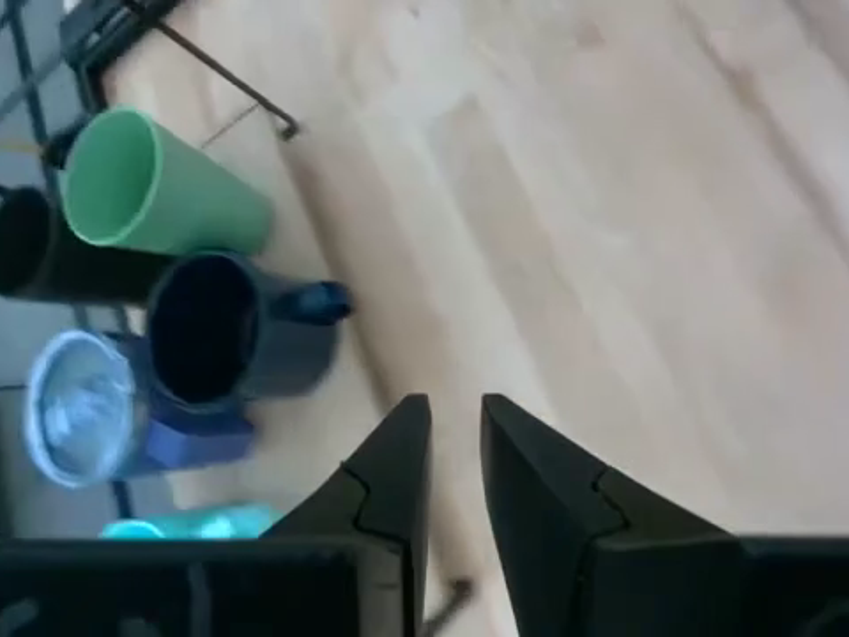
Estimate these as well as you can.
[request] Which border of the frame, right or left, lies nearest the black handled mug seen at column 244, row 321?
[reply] left
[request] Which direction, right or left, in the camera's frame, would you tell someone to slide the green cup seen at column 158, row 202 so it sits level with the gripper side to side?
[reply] right
